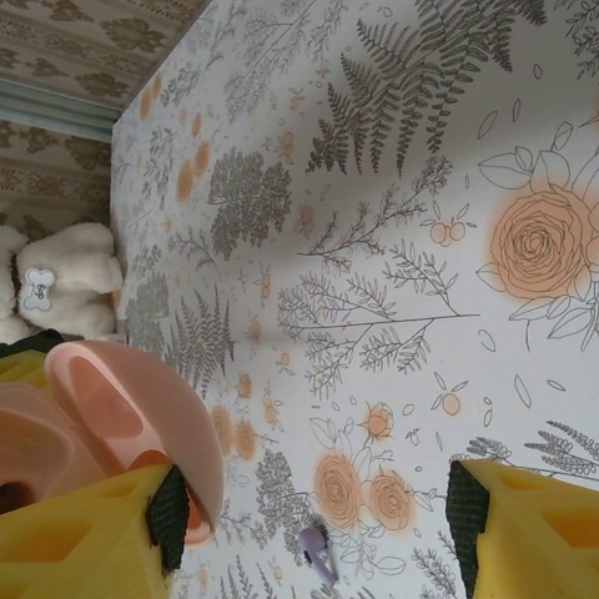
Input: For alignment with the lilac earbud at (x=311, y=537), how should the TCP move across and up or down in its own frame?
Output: 0.001 m left, then 0.169 m down.
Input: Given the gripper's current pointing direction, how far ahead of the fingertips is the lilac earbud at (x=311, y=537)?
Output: Roughly 0.124 m.
